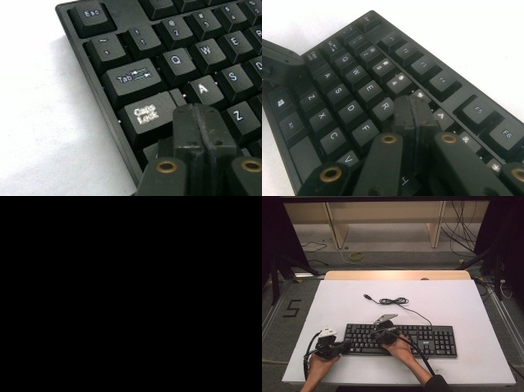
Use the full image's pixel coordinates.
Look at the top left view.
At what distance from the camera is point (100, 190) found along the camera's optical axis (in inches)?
4.44

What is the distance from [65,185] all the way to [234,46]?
0.107 meters

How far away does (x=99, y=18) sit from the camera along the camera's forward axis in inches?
5.20

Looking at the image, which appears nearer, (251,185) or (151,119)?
(251,185)

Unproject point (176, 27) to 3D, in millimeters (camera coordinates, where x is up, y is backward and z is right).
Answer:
(37, -133, 24)

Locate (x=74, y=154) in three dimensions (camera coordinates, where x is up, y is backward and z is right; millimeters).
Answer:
(-26, -120, -25)

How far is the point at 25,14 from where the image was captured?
0.519 feet

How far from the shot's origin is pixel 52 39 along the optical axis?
15.1 cm

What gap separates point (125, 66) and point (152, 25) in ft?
0.107

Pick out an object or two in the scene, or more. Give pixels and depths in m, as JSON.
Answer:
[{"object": "key", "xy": [204, 88], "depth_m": 0.117}]

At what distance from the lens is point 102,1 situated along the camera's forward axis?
0.142m

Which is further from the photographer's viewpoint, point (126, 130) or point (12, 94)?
point (12, 94)

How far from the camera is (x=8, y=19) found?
0.156 meters

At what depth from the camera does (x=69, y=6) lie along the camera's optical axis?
0.454 feet

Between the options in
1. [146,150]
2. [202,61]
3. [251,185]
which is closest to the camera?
[251,185]

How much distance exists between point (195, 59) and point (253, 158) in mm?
73

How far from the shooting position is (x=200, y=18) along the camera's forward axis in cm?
13.8
